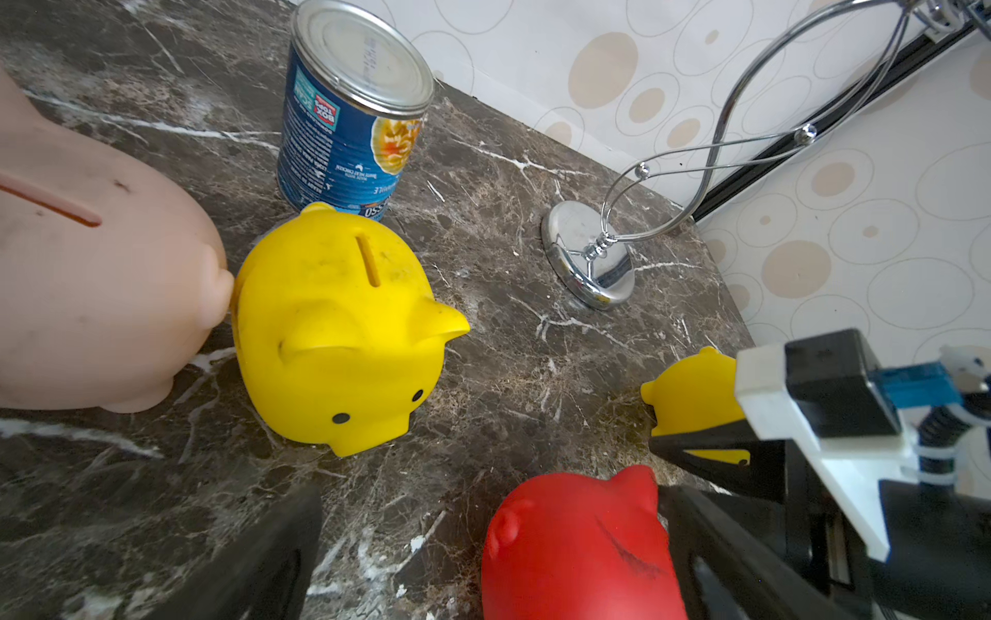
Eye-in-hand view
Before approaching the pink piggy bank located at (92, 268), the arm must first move 13.3 cm to the left and 4.7 cm up.
